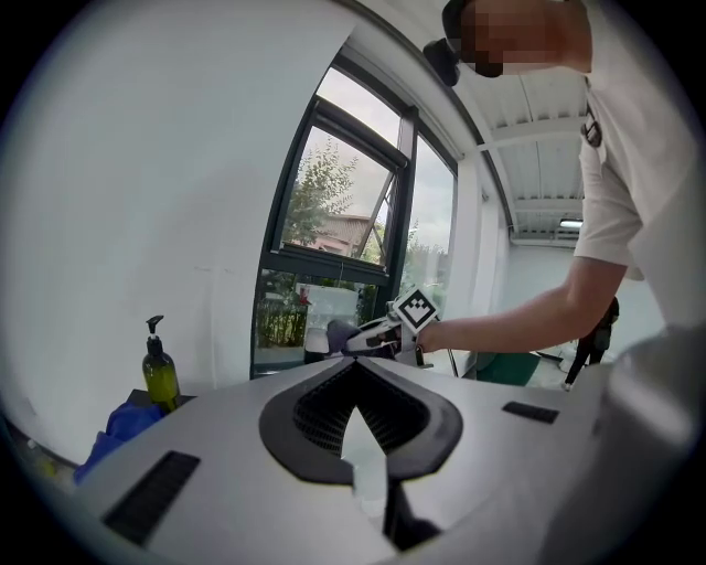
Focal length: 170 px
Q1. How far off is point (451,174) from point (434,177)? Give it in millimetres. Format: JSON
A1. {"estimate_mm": 497}

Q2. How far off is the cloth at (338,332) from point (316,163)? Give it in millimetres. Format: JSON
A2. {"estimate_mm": 856}

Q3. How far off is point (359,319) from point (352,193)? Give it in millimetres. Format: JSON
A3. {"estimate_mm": 797}

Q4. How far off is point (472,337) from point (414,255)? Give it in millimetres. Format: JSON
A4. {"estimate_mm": 1247}

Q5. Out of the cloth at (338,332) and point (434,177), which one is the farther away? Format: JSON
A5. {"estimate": "point (434,177)"}

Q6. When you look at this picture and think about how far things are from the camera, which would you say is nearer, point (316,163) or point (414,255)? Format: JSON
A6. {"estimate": "point (316,163)"}

